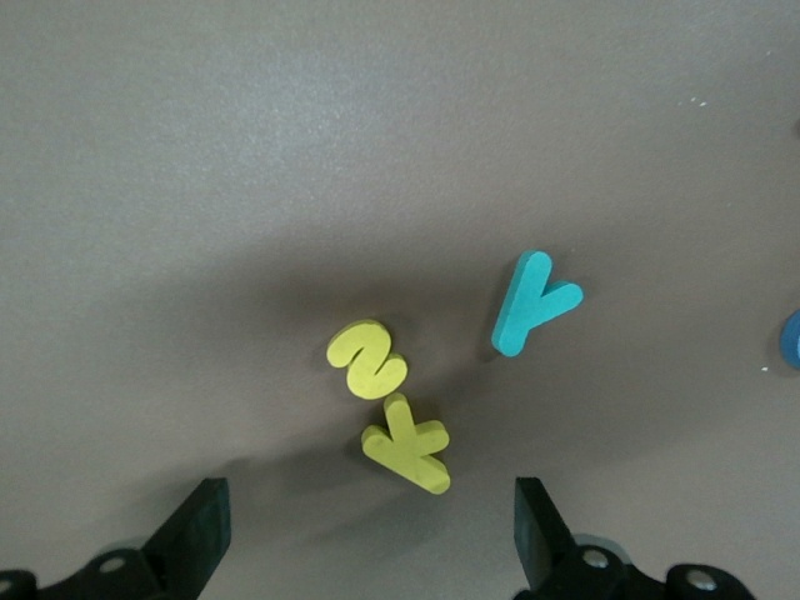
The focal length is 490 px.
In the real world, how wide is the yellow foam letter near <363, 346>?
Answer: 1.7 cm
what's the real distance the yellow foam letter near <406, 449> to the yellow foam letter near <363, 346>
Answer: 3.8 cm
